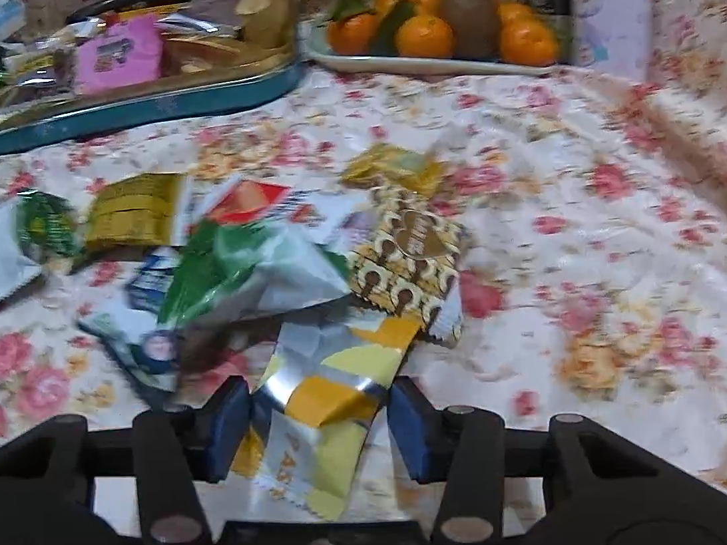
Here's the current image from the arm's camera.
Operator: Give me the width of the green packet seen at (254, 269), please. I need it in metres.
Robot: 0.034 metres.
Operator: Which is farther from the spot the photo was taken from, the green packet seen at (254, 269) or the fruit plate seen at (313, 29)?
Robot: The fruit plate.
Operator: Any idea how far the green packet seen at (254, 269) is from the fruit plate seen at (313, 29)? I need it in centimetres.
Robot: 28.4 centimetres.
